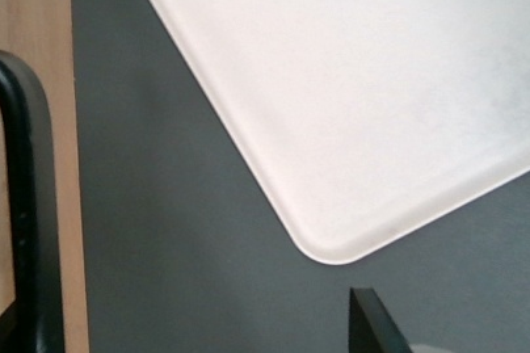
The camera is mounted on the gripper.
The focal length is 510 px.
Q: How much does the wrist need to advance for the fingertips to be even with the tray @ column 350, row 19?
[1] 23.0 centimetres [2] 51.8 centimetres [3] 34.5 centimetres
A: 1
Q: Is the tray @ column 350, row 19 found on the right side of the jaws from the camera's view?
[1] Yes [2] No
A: 1
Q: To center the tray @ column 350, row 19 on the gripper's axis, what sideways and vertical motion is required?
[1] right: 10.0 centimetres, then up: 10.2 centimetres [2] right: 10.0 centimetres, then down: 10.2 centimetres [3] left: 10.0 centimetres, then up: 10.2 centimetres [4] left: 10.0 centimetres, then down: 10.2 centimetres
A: 1
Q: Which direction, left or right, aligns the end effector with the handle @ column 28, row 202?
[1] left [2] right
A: 1
